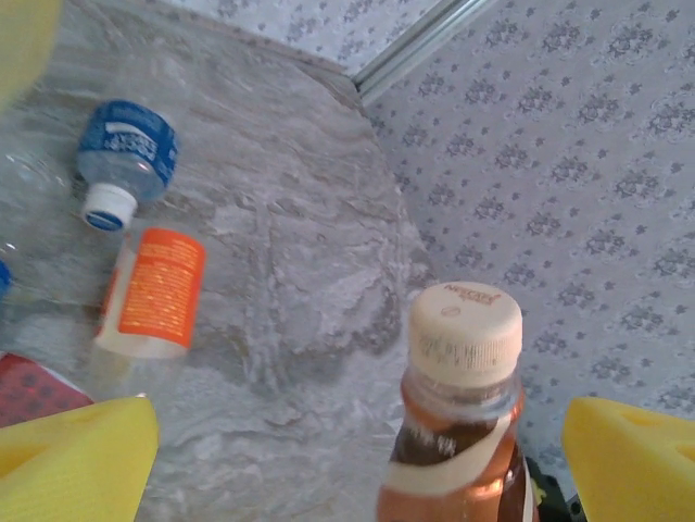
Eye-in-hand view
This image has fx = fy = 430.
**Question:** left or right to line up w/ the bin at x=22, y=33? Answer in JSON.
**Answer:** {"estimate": "left"}

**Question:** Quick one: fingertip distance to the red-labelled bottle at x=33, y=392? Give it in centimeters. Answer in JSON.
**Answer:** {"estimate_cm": 19.2}

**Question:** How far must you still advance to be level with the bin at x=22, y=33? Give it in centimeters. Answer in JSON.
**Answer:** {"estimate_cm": 7.2}

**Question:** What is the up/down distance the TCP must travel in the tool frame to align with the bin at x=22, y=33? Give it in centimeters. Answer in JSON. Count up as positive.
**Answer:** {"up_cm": 7.9}

